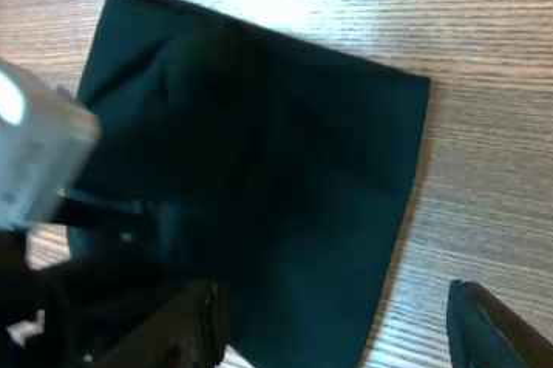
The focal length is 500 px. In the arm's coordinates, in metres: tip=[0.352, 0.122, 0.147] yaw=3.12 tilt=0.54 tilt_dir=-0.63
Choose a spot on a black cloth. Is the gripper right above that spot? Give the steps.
Black cloth: at (264, 127)
Spot straight below the gripper: (486, 155)
Error right in the image ≈ -0.122 m
Error up in the image ≈ 0.004 m
Image right, in the arm's axes = (cos(yaw), sin(yaw)) = (cos(3.12), sin(3.12)) = (-1.000, 0.022)
Image up, in the arm's axes = (-sin(yaw), cos(yaw)) = (-0.022, -1.000)
Move = error right · image right + error up · image up = -0.122 · (-1.000, 0.022) + 0.004 · (-0.022, -1.000) = (0.122, -0.007) m
New position = tip + move = (0.352, 0.122) + (0.122, -0.007) = (0.474, 0.115) m
Length of the move = √(0.122² + (-0.007)²) = 0.122 m
Lined up (within 0.02 m)? 0.122 ≥ 0.02, so no
